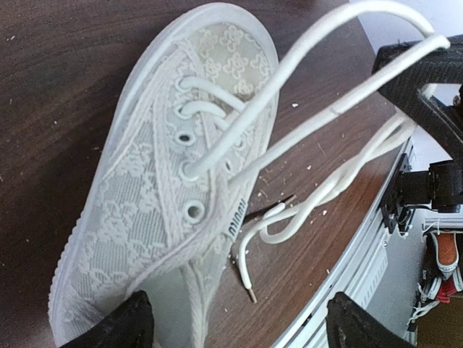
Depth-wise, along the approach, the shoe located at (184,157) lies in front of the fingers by 25 mm.
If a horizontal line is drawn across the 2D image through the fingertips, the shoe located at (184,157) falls above it.
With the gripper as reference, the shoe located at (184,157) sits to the left.
